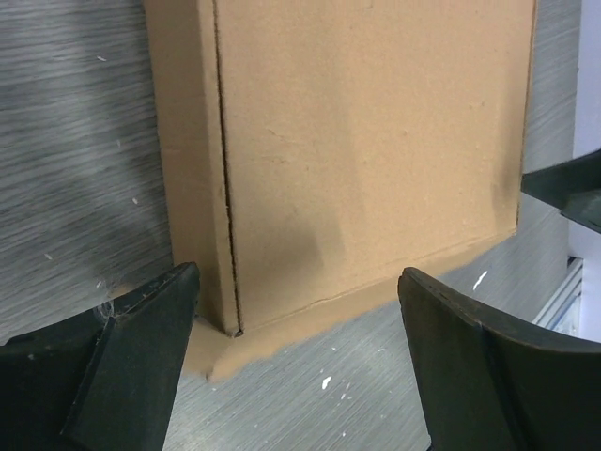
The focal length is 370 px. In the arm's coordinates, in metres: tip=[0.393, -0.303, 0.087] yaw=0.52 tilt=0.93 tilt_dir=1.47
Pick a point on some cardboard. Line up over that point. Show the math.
Cardboard: at (341, 136)
Spot straight below the gripper: (281, 263)
Offset right in the image ≈ 0.032 m
Offset up in the image ≈ 0.054 m
Image right, in the arm's axes = (cos(yaw), sin(yaw)) = (cos(0.52), sin(0.52)) = (0.868, 0.497)
Image up, in the arm's axes = (-sin(yaw), cos(yaw)) = (-0.497, 0.868)
Move = offset right × image right + offset up × image up = 0.032 × (0.868, 0.497) + 0.054 × (-0.497, 0.868) = (0.001, 0.063) m
Goal = tip + move = (0.393, -0.303) + (0.001, 0.063) = (0.394, -0.240) m
Length of the move = √(0.001² + 0.063²) = 0.063 m
Lined up to begin with (within 0.02 m)? 0.063 ≥ 0.02, so no
